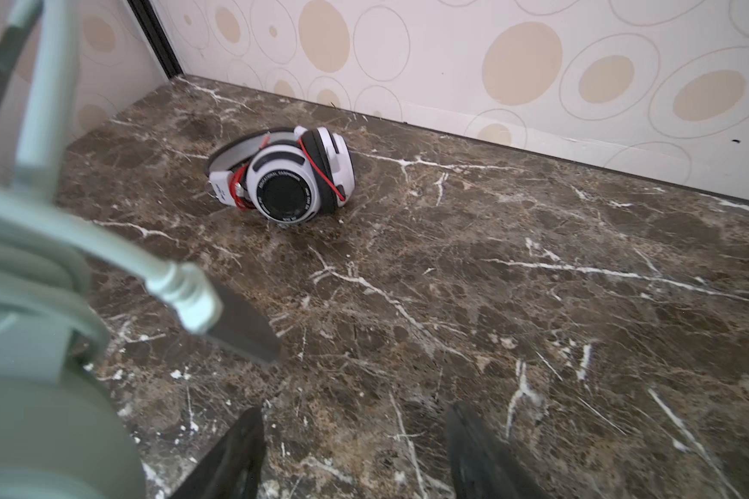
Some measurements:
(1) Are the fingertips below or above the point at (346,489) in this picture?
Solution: above
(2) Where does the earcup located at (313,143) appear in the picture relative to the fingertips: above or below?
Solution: above
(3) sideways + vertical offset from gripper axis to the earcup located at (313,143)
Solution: left: 5 centimetres, up: 4 centimetres
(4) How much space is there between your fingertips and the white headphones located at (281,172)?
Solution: 29 centimetres
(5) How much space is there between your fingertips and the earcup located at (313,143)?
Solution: 31 centimetres
